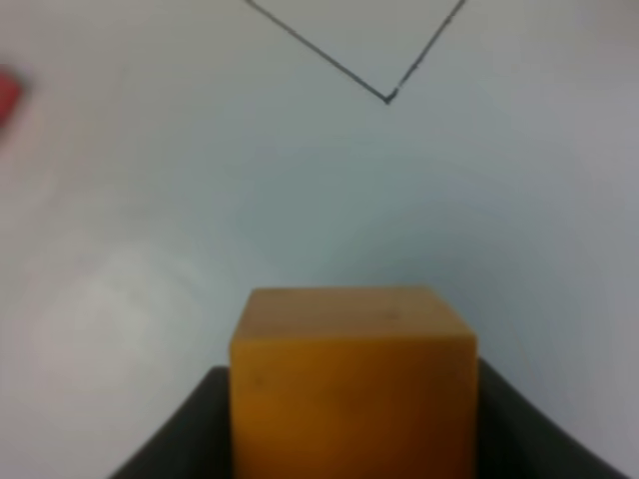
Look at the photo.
- How far is the spot at pixel (396, 342) from where the picture was taken?
- Around 3.8 in
- What's the depth to the spot at pixel (444, 68)?
- Around 13.1 in
- What's the distance from my viewpoint to the spot at pixel (273, 46)?
- Around 12.8 in
- From the camera's viewpoint, is the spot at pixel (51, 89) closer in than the spot at pixel (487, 418)?
- No
- Checking: how far is the spot at pixel (576, 256) from my camera right now?
- Around 12.9 in
- Less than 26 in between the lens and the spot at pixel (100, 29)?
- Yes
